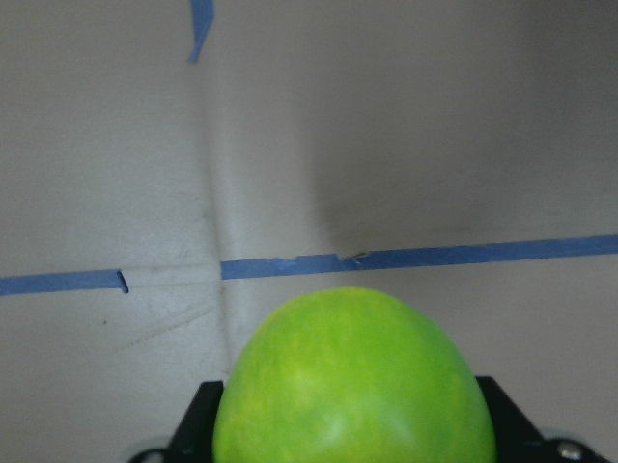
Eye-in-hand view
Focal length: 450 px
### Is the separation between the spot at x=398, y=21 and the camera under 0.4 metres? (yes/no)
Yes

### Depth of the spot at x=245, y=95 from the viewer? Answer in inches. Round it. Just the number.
8

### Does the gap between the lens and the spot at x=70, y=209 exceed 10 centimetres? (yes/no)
Yes

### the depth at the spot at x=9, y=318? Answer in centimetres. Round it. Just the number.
24

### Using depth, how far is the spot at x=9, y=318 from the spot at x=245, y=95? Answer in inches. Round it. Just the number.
7

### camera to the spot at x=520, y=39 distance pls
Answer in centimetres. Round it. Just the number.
19

